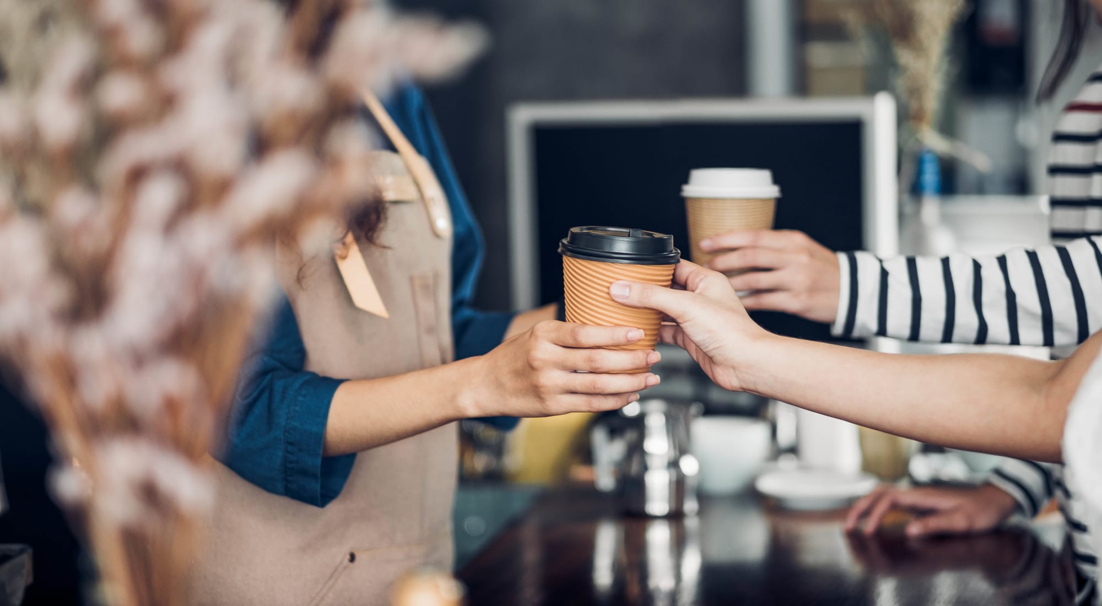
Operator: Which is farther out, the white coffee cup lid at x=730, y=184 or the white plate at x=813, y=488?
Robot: It would be the white plate.
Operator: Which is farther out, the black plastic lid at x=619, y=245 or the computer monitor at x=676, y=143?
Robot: It would be the computer monitor.
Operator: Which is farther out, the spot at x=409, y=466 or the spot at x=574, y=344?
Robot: It would be the spot at x=409, y=466.
